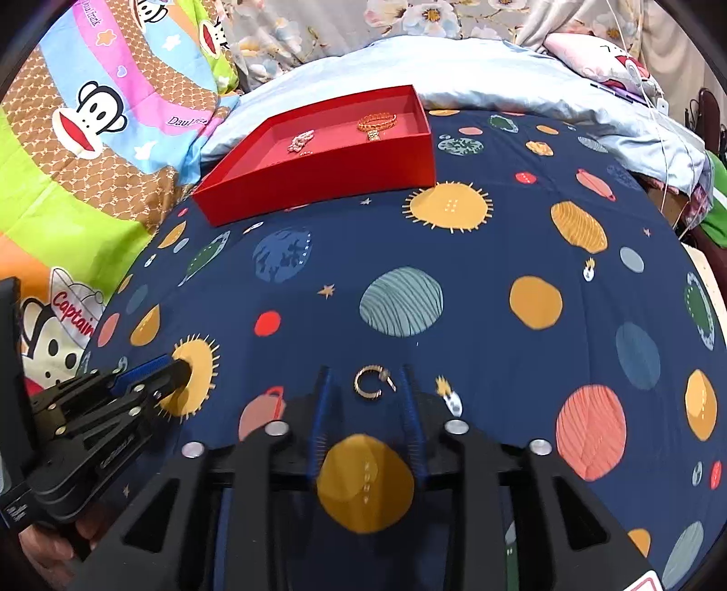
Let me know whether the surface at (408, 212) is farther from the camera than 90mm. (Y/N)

Y

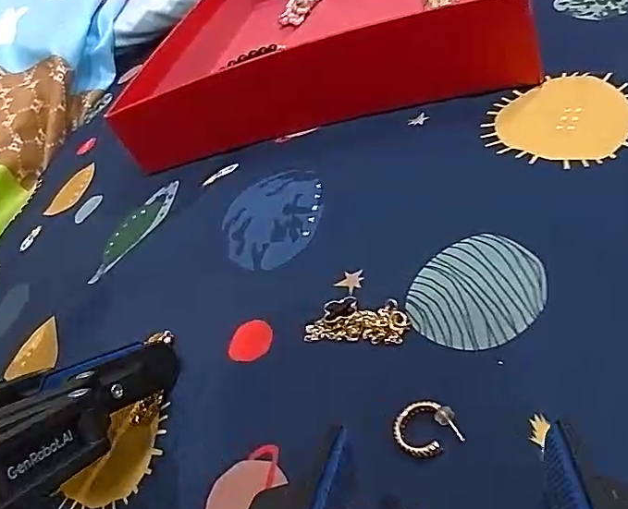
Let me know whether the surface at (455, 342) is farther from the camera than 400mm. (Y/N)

N

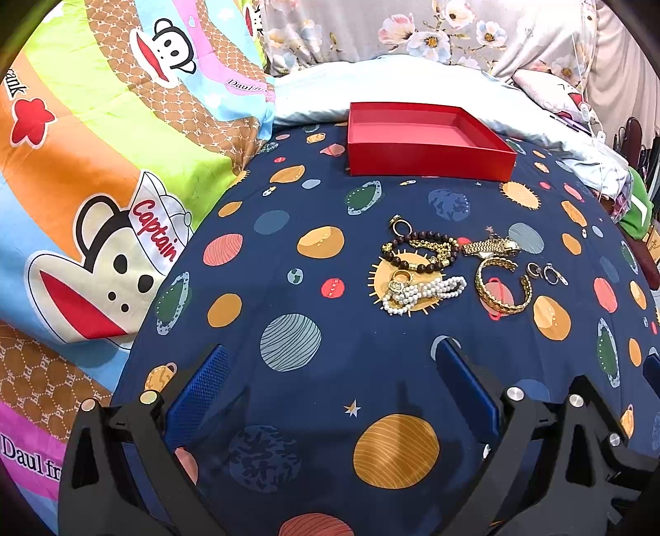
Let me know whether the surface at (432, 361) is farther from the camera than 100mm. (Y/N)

Y

